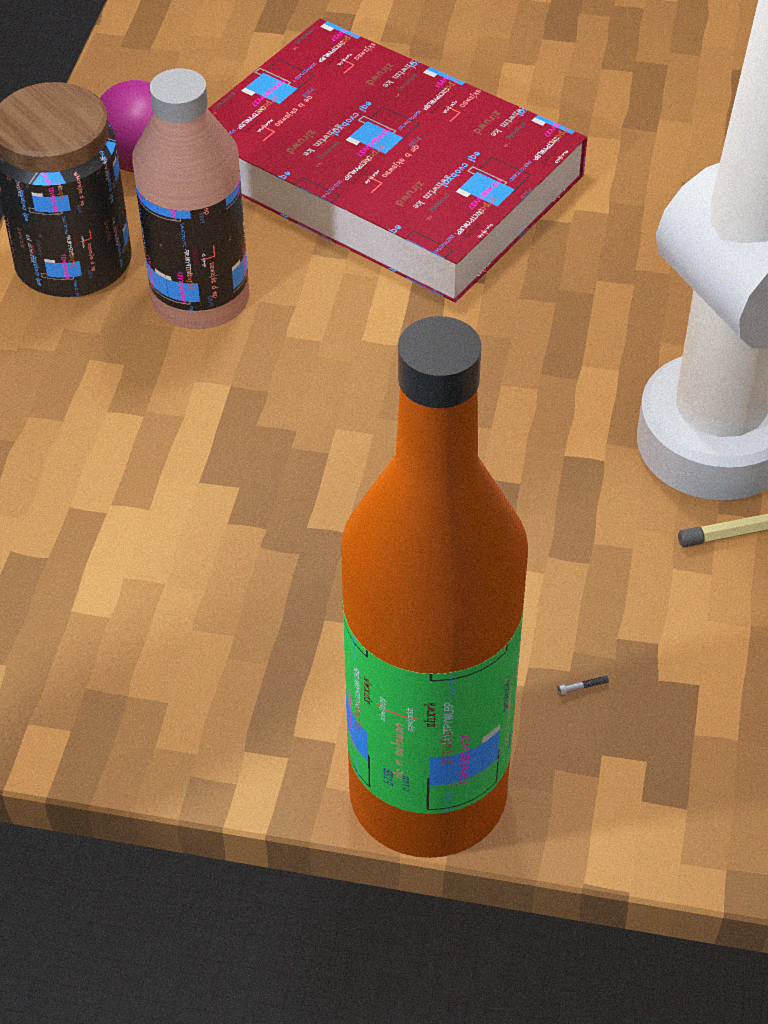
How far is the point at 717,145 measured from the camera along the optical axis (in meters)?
1.22

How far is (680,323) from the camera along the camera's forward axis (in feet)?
3.66

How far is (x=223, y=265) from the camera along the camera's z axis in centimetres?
108.4

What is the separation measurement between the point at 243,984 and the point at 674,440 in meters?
0.83

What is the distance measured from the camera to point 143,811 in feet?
2.98

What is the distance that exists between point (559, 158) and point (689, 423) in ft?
0.75

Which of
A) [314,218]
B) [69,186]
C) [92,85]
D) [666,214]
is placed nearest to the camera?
[666,214]

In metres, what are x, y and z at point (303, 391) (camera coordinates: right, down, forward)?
(-0.046, -0.069, 1.082)

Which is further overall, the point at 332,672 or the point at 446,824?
the point at 332,672

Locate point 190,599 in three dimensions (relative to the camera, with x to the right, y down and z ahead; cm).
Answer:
(-10.0, 4.5, 98.8)

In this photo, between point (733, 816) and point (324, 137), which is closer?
point (733, 816)

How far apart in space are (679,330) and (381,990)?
30.15 inches

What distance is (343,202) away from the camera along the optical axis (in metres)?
1.14

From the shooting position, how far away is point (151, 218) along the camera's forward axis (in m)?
1.06

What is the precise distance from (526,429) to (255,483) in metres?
0.15

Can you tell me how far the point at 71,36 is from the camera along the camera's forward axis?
2.52m

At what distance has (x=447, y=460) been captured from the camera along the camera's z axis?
0.71 meters
